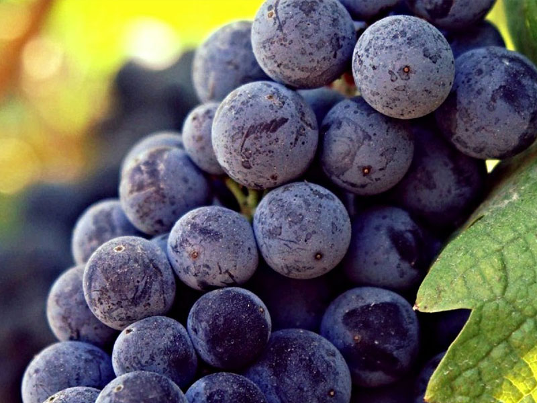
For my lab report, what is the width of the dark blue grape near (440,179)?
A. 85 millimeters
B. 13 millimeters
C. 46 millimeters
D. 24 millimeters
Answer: B
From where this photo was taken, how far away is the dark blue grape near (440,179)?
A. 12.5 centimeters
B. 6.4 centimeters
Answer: A
